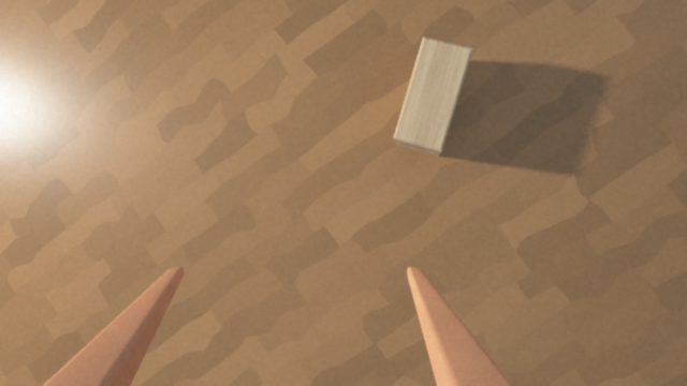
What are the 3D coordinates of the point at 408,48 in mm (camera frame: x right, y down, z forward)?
(45, -101, 295)

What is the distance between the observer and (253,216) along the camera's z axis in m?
0.317

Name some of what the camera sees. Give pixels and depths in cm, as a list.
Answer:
- block (432, 95): 25.0 cm

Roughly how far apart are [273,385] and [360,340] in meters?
0.076

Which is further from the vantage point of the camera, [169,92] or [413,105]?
[169,92]

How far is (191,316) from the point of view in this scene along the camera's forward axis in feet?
1.074

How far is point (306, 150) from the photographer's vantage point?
30.9cm

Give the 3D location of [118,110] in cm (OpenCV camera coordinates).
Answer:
(-17.7, -6.4, 33.3)

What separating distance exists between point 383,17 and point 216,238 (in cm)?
20.3

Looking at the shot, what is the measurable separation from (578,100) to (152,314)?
0.278 m

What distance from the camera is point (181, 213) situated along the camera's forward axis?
1.071 ft

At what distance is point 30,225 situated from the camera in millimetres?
349

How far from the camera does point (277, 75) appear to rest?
31.1 cm

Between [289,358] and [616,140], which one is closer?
[616,140]

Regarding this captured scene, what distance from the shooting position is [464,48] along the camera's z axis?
24.6cm

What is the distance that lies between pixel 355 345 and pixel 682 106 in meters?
0.267

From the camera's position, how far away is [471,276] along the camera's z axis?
0.292 m

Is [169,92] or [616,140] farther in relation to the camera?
[169,92]
